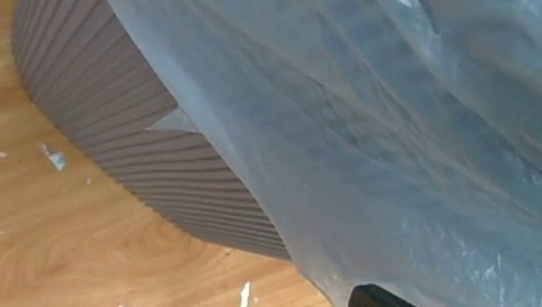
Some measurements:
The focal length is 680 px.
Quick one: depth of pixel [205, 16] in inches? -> 5.6
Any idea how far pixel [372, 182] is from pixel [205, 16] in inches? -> 1.9
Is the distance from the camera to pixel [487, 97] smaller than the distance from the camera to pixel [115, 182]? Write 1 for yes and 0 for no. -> 1
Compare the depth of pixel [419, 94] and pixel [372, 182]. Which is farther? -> pixel [372, 182]
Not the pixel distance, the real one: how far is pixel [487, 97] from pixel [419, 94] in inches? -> 0.5
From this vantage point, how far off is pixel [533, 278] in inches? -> 5.1
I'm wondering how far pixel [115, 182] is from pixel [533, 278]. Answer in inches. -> 10.4
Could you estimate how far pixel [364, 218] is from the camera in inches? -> 5.8
